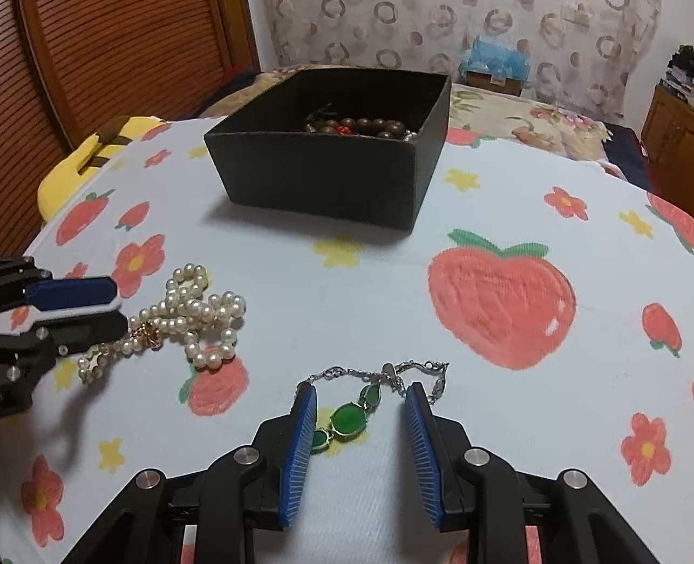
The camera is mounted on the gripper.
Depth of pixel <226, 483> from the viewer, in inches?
Looks like 2.5 in.
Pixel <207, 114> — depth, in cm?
93.0 cm.
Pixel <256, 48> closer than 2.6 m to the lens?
Yep.
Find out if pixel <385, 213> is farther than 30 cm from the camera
Nope.
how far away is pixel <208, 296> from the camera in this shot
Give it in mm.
Roughly 171 mm from the viewpoint.
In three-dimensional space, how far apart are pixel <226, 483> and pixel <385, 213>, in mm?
approx 151 mm
